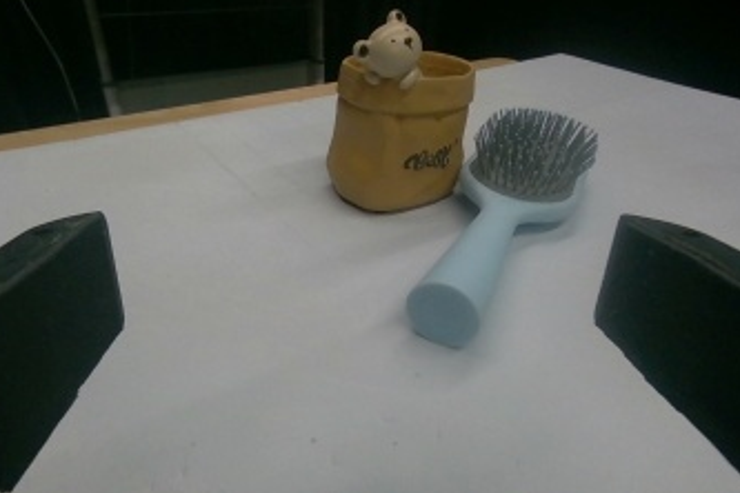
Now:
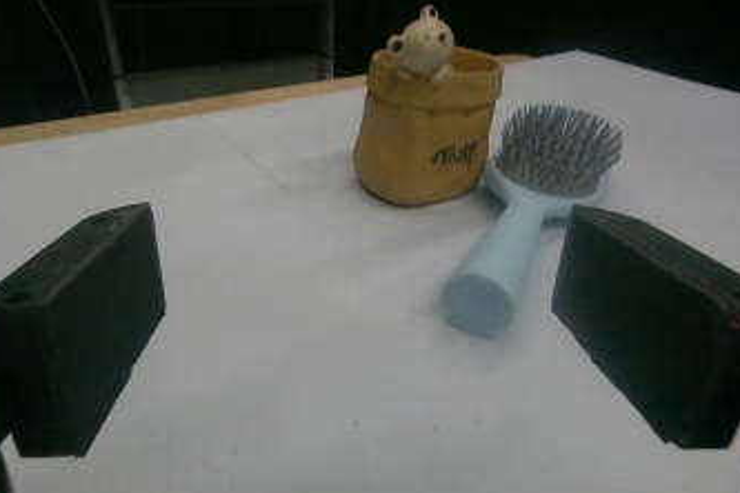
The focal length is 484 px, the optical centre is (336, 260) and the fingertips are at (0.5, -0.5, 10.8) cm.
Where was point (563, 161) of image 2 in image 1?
[537, 165]
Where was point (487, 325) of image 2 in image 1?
[452, 335]
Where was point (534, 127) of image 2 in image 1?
[508, 131]
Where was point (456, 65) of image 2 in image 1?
[426, 69]
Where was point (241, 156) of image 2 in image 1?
[215, 164]
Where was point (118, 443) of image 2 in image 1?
[65, 465]
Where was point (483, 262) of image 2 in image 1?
[449, 270]
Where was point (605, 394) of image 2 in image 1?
[578, 403]
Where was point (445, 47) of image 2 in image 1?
[412, 52]
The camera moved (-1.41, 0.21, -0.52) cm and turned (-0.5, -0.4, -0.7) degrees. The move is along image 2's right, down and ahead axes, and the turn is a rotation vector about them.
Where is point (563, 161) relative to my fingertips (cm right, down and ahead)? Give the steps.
Same point in image 1: (537, 165)
Lens distortion: small
With the camera's turn undone = (537, 165) rotated by (0.5, 0.4, 0.7) degrees = (543, 163)
Parallax in x = 543 - 563 = -20 px
Pixels from centre = 543 - 336 = 207 px
Depth = (focal length · move right - pixels from centre · move ahead) / parallax = (484 · (-1.41) - 207 · (-0.52)) / (-20) = (-682.44 - (-107.64)) / (-20) = -574.8 / (-20) = 28.7 cm
Right of the camera = (x - centre x) · depth / focal length = (563 - 336) · 28.7 / 484 = 13.5 cm
Down from the camera = (y - centre y) · depth / focal length = (161 - 260) · 28.7 / 484 = -5.9 cm
Offset = (right, down, depth) - fingertips = (13.5, -5.9, 28.7) - (0.5, -0.5, 10.8) = (13.0, -5.4, 17.9) cm
Would the fingertips close on that exact spot? no
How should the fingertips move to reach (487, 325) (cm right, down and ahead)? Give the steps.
Same point in image 1: (452, 335)
Lens distortion: small
With the camera's turn undone = (452, 335) rotated by (0.5, 0.4, 0.7) degrees = (455, 332)
Parallax in x = 455 - 487 = -32 px
Pixels from centre = 455 - 336 = 119 px
Depth = (focal length · move right - pixels from centre · move ahead) / parallax = (484 · (-1.41) - 119 · (-0.52)) / (-32) = (-682.44 - (-61.88)) / (-32) = -620.56 / (-32) = 19.4 cm
Right of the camera = (x - centre x) · depth / focal length = (487 - 336) · 19.4 / 484 = 6.1 cm
Down from the camera = (y - centre y) · depth / focal length = (325 - 260) · 19.4 / 484 = 2.6 cm
Offset = (right, down, depth) - fingertips = (6.1, 2.6, 19.4) - (0.5, -0.5, 10.8) = (5.6, 3.1, 8.6) cm
Would the fingertips close on that exact spot? no
